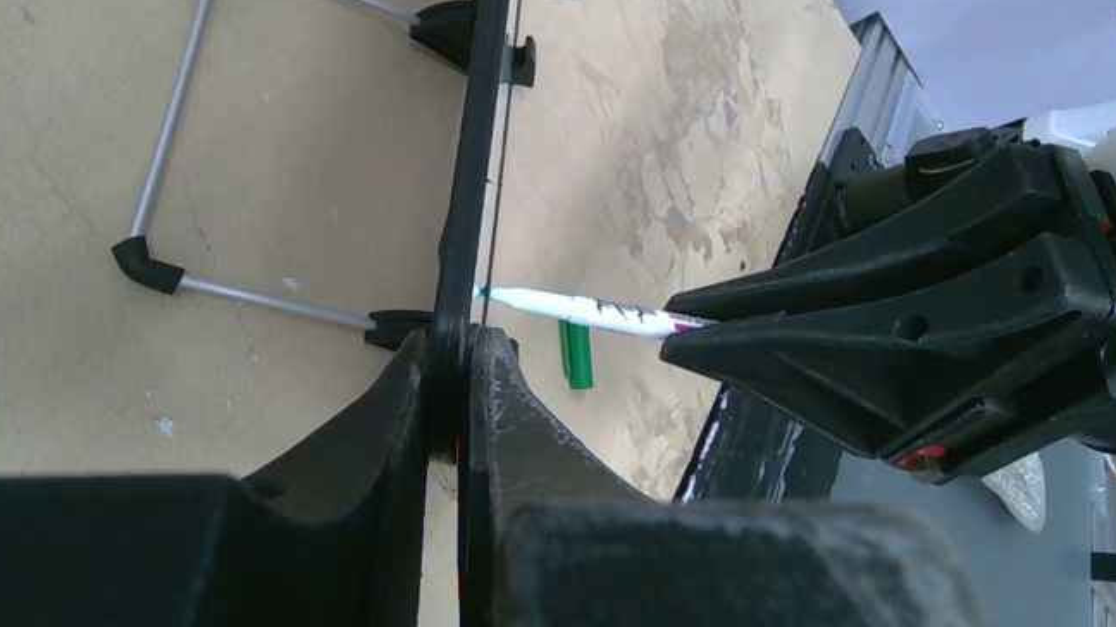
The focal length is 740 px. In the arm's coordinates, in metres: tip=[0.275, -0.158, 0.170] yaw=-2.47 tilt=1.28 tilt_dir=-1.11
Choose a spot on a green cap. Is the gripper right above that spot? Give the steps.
Green cap: at (576, 355)
Going straight down, the gripper lands at: (218, 423)
Error right in the image ≈ 0.175 m
Error up in the image ≈ 0.047 m
Image right, in the arm's axes = (cos(yaw), sin(yaw)) = (cos(-2.47), sin(-2.47)) = (-0.783, -0.622)
Image up, in the arm's axes = (-sin(yaw), cos(yaw)) = (0.622, -0.783)
Move = error right × image right + error up × image up = 0.175 × (-0.783, -0.622) + 0.047 × (0.622, -0.783) = (-0.108, -0.146) m
Goal = tip + move = (0.275, -0.158) + (-0.108, -0.146) = (0.167, -0.304) m
Length of the move = √((-0.108)² + (-0.146)²) = 0.182 m
Lined up (within 0.02 m)? 0.182 ≥ 0.02, so no
